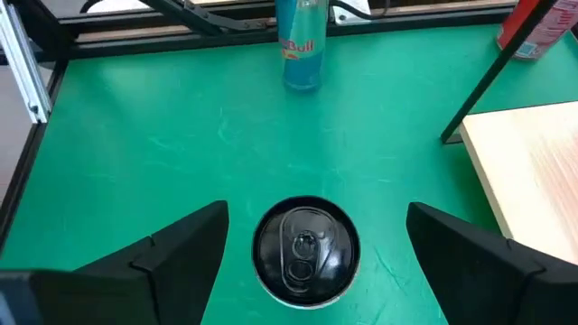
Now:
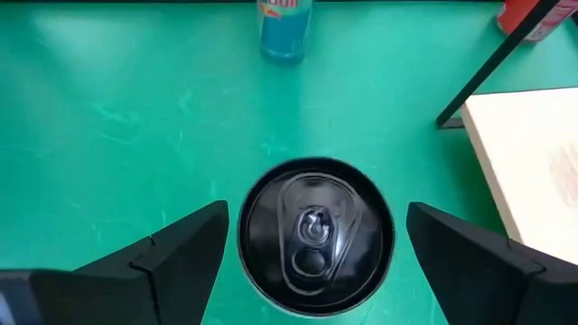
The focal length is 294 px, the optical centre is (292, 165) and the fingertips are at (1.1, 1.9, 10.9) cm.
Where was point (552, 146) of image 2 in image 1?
[542, 156]
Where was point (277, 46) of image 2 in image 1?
[297, 80]
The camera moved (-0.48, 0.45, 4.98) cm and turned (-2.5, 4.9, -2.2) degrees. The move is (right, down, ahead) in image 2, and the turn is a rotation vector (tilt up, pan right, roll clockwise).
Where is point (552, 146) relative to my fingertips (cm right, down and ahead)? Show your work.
In image 1: (542, 156)
Lens distortion: small
With the camera's turn undone = (542, 156) rotated by (2.5, -4.9, 2.2) degrees = (502, 153)
Parallax in x = 502 - 552 = -50 px
Pixels from centre = 502 - 292 = 210 px
Depth = (focal length * move right - pixels from centre * move ahead) / parallax = (294 * (-0.48) - 210 * 4.98) / (-50) = (-141.12 - 1045.8) / (-50) = -1186.92 / (-50) = 23.7 cm
Right of the camera: about 21.2 cm
Down from the camera: about -1.6 cm
From the fingertips = (right, down, depth) - fingertips = (21.2, -1.6, 23.7) - (1.1, 1.9, 10.9) = (20.1, -3.5, 12.8) cm
If I closed now, would that point be between the fingertips? no
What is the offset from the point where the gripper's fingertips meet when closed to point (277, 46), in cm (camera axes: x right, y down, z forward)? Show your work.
In image 1: (297, 80)
Lens distortion: small
With the camera's turn undone = (297, 80) rotated by (2.5, -4.9, 2.2) degrees = (275, 66)
Parallax in y = 66 - 46 = 20 px
Pixels from centre = 66 - 165 = -99 px
Depth = (focal length * move down - pixels from centre * move ahead) / parallax = (294 * 0.45 - (-99) * 4.98) / 20 = (132.3 - (-493.02)) / 20 = 625.32 / 20 = 31.3 cm
Right of the camera = (x - centre x) * depth / focal length = (277 - 292) * 31.3 / 294 = -1.6 cm
Down from the camera = (y - centre y) * depth / focal length = (46 - 165) * 31.3 / 294 = -12.7 cm
From the fingertips = (right, down, depth) - fingertips = (-1.6, -12.7, 31.3) - (1.1, 1.9, 10.9) = (-2.7, -14.6, 20.4) cm
If I closed now, would that point be between the fingertips? no
